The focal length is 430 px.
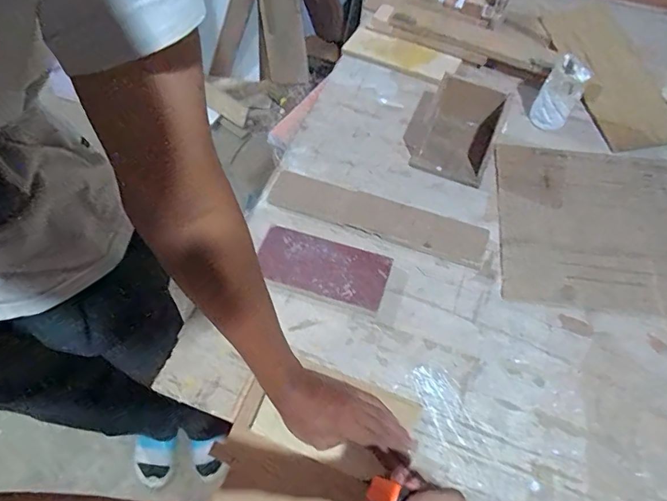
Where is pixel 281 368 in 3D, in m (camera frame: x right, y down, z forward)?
(-0.056, 0.127, 0.455)

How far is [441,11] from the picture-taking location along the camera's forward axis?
2.747ft

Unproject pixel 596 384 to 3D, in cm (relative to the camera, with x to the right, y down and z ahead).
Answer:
(34.0, 17.4, 54.0)

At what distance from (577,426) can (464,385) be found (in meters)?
0.141

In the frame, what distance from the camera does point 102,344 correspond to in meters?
0.508

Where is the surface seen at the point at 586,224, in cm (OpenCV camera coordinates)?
(40.0, -4.0, 67.1)

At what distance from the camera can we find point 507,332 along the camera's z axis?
58.2 cm

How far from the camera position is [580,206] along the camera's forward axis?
689 millimetres

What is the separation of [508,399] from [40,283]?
55.0cm

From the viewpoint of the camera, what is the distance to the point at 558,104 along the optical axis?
711mm

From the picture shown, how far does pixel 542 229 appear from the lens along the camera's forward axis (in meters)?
0.669

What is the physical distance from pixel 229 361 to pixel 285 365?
0.136 m

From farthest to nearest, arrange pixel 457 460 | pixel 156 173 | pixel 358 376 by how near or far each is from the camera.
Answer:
pixel 358 376, pixel 457 460, pixel 156 173

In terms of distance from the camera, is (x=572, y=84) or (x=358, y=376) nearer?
(x=358, y=376)

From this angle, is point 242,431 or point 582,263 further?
point 582,263

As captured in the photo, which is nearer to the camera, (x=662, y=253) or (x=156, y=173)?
(x=156, y=173)

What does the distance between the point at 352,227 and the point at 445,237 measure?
0.468 feet

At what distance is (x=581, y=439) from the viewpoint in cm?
50.8

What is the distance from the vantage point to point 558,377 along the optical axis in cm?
54.6

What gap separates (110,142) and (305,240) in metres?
0.367

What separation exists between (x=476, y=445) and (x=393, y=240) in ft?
0.992

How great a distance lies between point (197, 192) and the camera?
1.012ft

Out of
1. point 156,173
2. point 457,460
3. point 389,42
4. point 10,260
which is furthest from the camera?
point 389,42
